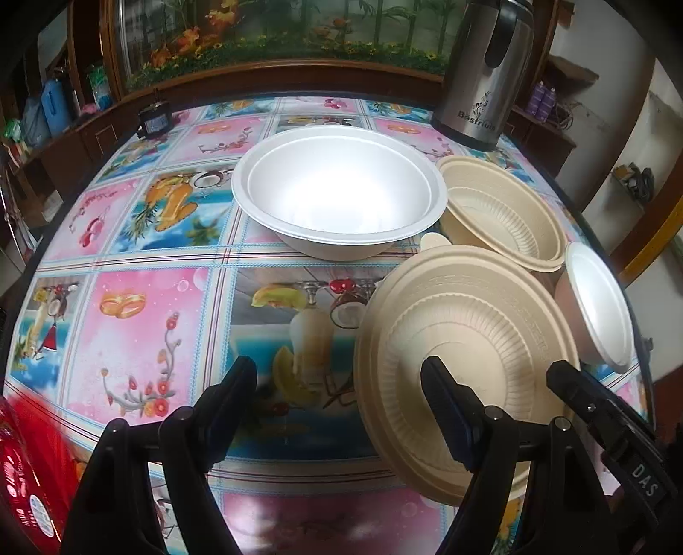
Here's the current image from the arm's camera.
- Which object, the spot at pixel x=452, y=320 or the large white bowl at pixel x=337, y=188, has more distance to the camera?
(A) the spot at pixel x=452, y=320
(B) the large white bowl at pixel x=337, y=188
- (B)
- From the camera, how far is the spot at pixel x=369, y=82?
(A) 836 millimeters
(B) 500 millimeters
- (A)
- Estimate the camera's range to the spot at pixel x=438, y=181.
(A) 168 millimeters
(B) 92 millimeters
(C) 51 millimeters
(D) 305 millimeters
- (A)
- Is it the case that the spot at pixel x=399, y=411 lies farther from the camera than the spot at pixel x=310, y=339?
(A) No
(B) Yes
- (A)
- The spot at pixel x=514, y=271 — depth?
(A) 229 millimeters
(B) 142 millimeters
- (B)
